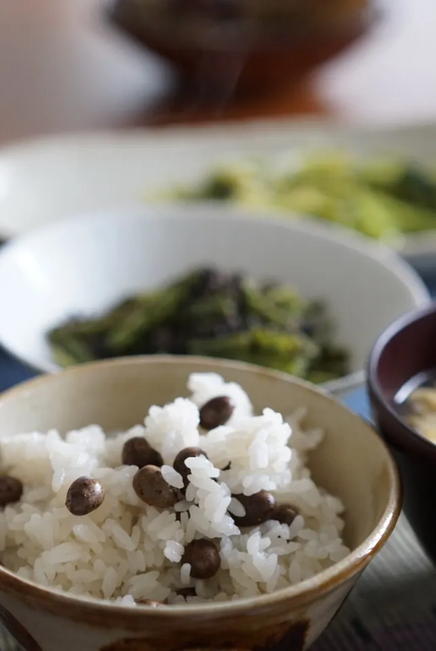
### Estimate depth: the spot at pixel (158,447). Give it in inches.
~14.8in.

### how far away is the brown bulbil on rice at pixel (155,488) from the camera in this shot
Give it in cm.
~35.9cm.

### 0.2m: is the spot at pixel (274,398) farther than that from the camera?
Yes.

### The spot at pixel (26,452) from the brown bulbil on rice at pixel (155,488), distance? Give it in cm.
~4.7cm.

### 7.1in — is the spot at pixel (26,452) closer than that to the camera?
No.

